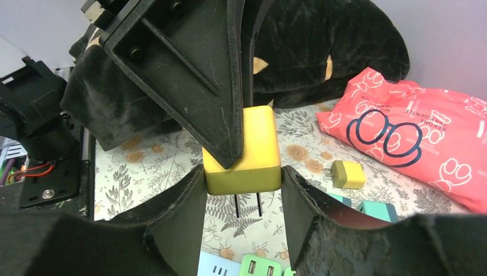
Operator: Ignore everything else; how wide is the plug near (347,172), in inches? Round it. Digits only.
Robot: 2
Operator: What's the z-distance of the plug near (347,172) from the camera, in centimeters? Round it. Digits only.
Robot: 40
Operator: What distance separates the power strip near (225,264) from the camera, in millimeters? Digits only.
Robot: 282
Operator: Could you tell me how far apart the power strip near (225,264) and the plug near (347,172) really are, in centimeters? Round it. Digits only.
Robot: 24
